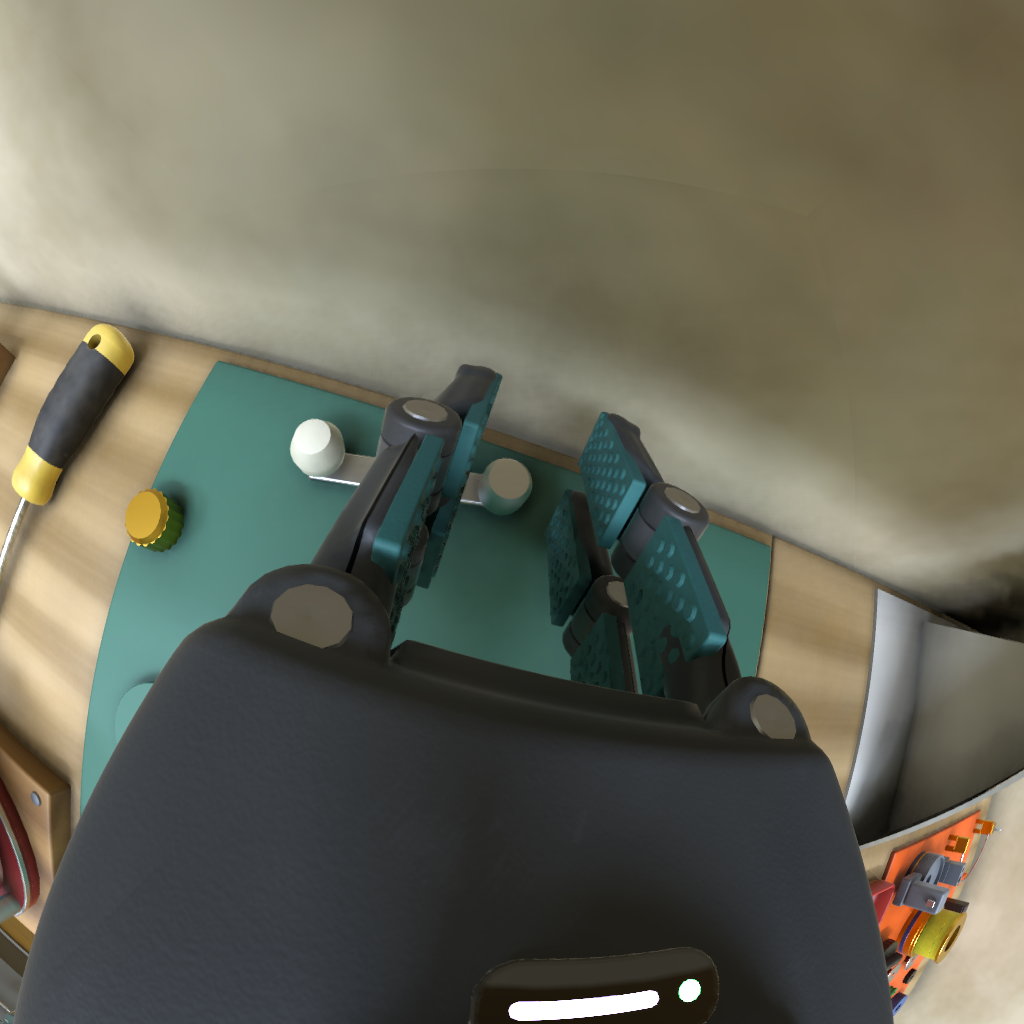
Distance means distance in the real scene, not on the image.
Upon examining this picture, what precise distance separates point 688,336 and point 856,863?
0.13 meters

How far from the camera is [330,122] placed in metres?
0.07

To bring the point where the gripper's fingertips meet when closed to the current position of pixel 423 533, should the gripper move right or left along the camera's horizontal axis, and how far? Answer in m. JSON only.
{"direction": "left", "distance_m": 0.025}

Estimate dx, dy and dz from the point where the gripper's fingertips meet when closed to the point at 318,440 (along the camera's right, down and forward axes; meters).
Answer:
(-0.072, -0.018, 0.014)

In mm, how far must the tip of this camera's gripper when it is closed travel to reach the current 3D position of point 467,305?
62

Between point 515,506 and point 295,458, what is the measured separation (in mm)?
86

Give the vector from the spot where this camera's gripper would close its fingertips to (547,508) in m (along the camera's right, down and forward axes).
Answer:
(0.012, 0.006, 0.061)

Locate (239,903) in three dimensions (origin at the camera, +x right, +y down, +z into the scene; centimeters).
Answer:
(-1.6, 2.4, 1.5)

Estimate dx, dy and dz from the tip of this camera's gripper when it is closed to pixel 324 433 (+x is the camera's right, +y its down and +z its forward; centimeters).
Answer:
(-7.0, -2.0, 1.6)

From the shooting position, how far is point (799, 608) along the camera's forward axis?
21.3 centimetres

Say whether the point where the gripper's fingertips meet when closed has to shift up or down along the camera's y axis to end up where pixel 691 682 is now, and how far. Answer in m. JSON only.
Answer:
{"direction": "down", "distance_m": 0.033}

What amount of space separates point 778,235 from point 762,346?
0.131 feet

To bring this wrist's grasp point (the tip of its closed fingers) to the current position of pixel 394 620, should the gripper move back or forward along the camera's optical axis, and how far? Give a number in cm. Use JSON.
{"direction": "back", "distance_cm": 4.2}

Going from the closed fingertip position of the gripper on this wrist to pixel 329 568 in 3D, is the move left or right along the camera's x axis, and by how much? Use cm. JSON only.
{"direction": "left", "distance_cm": 2.3}

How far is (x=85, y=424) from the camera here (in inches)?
5.71

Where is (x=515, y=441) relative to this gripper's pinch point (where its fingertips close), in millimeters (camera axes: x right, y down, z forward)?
(-2, -25, 73)

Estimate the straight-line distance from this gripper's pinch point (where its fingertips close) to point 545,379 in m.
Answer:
0.05

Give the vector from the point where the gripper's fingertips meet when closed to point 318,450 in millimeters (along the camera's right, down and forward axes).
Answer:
(-72, -14, 14)

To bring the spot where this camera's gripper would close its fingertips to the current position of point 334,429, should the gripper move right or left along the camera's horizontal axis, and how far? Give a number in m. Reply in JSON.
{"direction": "left", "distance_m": 0.069}

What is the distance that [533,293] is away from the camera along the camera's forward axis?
12.0cm
